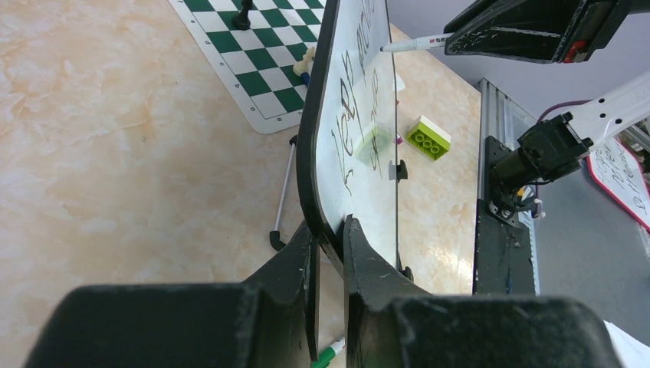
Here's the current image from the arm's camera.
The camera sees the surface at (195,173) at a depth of 33.7 centimetres.
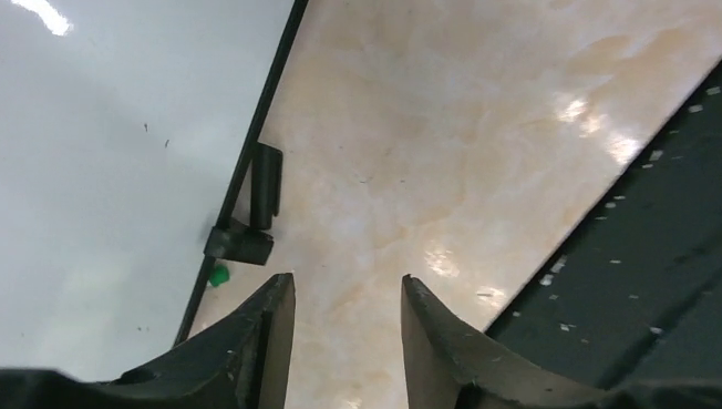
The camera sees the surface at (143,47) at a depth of 16.9 centimetres.
